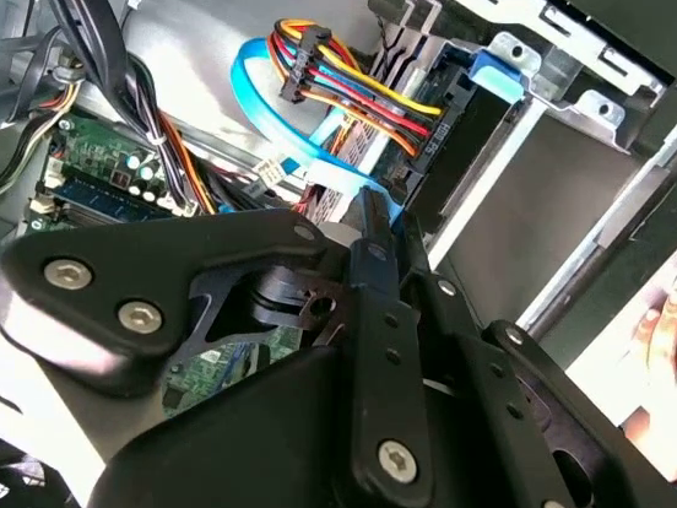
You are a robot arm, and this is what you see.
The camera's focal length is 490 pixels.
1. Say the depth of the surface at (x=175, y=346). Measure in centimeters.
7.0 cm
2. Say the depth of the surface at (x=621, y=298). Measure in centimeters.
16.8 cm
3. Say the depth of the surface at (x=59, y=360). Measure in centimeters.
6.6 cm
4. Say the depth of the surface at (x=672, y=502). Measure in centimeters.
8.4 cm
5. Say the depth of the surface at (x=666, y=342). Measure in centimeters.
36.5 cm
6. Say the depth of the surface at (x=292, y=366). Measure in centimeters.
8.1 cm
